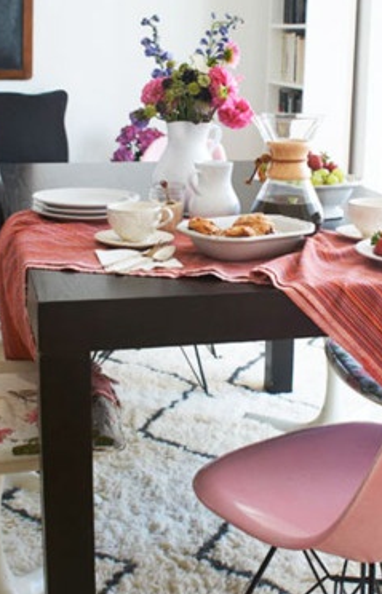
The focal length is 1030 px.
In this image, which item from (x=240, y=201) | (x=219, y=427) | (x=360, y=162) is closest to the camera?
(x=240, y=201)

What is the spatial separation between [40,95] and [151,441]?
114 inches

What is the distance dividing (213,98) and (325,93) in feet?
8.53

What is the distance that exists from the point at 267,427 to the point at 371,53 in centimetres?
227

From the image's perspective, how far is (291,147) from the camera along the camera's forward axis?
82.1 inches

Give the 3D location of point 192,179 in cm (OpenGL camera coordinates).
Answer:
(0, 25, -219)

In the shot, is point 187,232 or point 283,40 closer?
point 187,232

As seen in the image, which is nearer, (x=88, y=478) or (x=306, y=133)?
(x=88, y=478)

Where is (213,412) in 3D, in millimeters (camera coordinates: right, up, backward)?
(70, -356, -3207)

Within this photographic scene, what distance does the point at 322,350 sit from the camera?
390 centimetres

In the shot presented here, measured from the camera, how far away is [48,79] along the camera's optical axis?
5.47 metres

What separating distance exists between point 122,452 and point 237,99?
107 centimetres

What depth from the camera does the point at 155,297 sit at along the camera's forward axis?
1594 millimetres

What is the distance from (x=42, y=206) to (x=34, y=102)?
3212 millimetres

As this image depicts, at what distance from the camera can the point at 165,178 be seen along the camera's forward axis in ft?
7.75

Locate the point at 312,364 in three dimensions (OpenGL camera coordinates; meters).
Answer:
(0.44, -0.25, -3.74)

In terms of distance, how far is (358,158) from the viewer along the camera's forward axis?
484cm

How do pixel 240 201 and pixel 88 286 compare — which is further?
pixel 240 201

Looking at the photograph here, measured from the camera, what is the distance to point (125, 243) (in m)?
1.95

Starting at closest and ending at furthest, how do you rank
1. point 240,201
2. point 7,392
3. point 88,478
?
1. point 88,478
2. point 7,392
3. point 240,201

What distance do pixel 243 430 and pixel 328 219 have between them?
97cm

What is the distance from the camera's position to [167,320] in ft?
5.27

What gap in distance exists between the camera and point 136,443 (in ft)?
9.72
